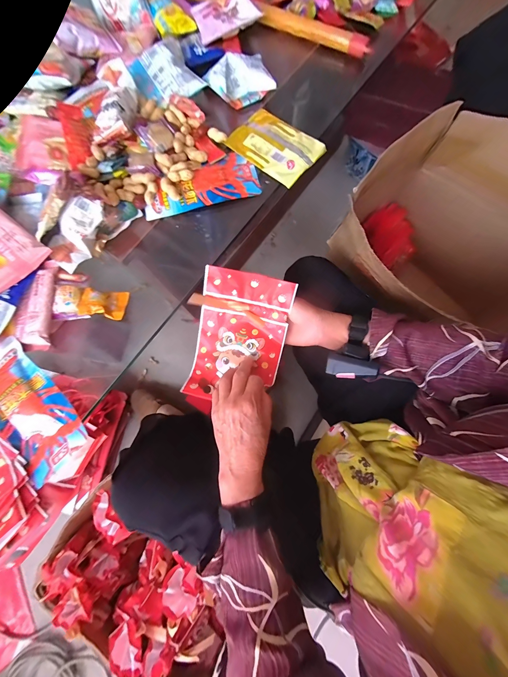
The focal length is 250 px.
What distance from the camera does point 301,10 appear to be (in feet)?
1.542

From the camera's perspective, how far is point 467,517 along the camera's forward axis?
19.5 centimetres

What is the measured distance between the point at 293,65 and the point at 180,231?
0.427 m

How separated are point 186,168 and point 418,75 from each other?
789mm

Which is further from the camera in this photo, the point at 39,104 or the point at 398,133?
the point at 398,133

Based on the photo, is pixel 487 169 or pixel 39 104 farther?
pixel 487 169

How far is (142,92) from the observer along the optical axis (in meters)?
0.438

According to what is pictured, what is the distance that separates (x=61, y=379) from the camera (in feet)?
2.423

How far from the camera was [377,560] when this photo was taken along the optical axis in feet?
0.734

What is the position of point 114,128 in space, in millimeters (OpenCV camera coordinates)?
(-222, -334, 391)

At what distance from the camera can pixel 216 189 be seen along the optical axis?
0.406 meters

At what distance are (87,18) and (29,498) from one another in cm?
78.5

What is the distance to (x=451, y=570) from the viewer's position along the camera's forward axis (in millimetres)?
183

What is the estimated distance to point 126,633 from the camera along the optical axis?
1.433ft

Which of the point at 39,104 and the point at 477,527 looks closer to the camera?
the point at 477,527

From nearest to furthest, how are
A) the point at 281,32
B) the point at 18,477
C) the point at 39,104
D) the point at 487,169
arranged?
1. the point at 18,477
2. the point at 39,104
3. the point at 281,32
4. the point at 487,169

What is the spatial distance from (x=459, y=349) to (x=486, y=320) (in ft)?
2.035

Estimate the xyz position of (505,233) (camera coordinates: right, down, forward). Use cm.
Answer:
(62.4, -26.0, 61.0)

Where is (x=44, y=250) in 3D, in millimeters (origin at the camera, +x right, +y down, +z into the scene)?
(-314, -132, 369)

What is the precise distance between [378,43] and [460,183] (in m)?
0.779

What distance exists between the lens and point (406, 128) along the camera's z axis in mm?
688

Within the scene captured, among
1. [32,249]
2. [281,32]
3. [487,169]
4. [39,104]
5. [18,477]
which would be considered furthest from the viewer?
[487,169]

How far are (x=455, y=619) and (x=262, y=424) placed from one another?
21.7cm
